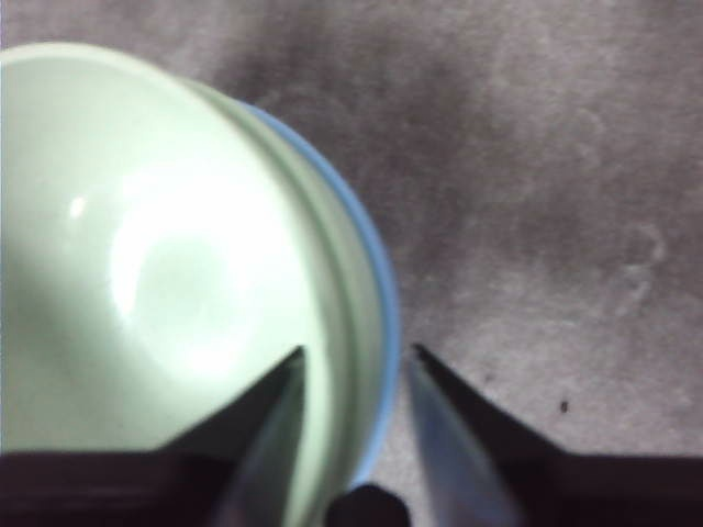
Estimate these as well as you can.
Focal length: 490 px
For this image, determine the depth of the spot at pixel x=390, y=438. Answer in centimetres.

18.0 centimetres

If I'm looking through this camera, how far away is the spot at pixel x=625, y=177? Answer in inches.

5.9 inches

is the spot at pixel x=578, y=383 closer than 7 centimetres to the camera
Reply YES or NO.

NO

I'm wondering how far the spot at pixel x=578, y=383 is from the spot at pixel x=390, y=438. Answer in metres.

0.067 metres

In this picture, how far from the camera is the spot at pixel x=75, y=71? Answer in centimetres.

12.5 centimetres

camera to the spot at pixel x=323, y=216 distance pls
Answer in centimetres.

10.3 centimetres

